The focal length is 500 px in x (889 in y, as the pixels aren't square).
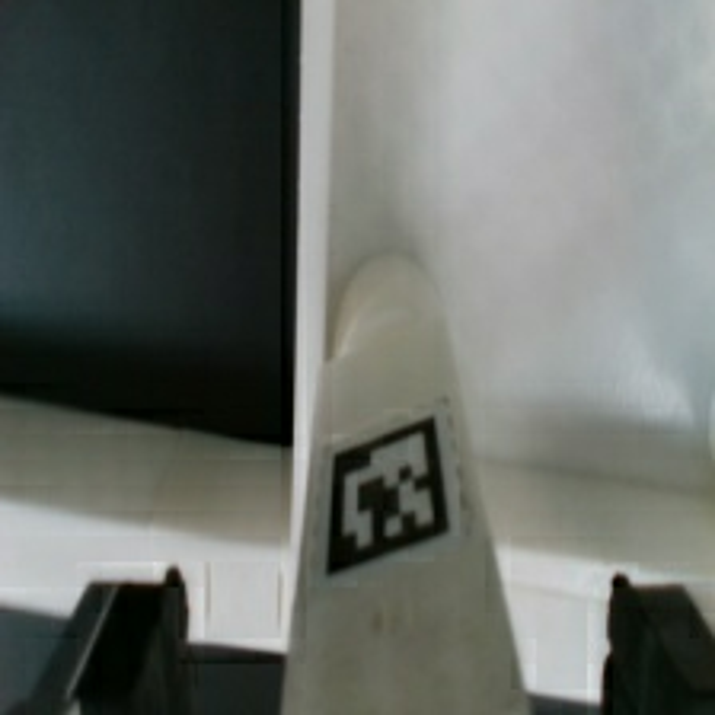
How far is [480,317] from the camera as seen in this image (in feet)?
0.493

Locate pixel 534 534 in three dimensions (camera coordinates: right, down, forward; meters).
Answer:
(0.049, 0.029, 0.143)

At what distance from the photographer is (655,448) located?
15.9 cm

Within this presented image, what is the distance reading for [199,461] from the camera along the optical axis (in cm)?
15.2

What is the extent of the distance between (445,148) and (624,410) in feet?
0.241

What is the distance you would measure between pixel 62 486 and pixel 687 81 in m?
0.180

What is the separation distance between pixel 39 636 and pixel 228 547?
94mm

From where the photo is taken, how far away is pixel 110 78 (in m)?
0.137

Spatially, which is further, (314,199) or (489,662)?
(314,199)

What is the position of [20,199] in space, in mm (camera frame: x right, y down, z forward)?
(-98, -25, 145)

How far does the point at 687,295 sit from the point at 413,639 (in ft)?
0.402

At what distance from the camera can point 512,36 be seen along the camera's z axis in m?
0.132

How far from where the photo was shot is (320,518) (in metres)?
0.086

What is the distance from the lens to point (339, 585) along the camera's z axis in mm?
76

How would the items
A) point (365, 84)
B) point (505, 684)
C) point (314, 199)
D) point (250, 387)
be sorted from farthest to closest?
point (250, 387) > point (365, 84) > point (314, 199) > point (505, 684)

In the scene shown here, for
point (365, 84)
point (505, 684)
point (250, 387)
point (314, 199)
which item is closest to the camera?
point (505, 684)

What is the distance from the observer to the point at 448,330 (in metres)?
0.136

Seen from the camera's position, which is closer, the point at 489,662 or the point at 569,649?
the point at 489,662

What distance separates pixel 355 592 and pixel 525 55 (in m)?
0.097

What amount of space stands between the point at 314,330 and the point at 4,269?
9.9 centimetres

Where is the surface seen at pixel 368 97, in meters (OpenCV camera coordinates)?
(0.002, -0.039, 0.136)

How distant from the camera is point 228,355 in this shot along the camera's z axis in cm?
15.5
